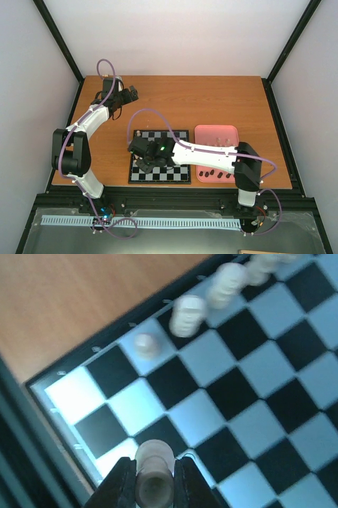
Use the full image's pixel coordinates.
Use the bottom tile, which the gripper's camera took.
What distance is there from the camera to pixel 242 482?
20.7 cm

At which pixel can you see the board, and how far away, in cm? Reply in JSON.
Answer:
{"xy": [259, 417], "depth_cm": 20.8}

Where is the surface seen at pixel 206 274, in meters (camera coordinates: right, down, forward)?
(0.028, -0.080, 0.208)

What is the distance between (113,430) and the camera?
20.3 centimetres

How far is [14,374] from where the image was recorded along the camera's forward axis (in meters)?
0.216

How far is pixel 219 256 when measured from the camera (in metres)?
0.209

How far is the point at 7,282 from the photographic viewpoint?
0.218 meters

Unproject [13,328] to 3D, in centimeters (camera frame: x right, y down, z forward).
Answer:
(-12.7, -4.3, 21.7)

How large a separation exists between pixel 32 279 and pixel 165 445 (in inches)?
7.34

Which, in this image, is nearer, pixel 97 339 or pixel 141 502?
pixel 141 502

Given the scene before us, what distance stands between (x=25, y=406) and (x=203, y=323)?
17.0 centimetres

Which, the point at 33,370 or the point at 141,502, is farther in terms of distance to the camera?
the point at 33,370

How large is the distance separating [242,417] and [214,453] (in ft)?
0.110

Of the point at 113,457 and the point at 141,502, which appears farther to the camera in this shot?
the point at 113,457

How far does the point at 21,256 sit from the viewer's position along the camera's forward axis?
0.219m

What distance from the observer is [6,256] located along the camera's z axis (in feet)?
0.715

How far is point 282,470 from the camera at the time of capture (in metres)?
0.208

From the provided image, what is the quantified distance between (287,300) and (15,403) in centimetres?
24.2
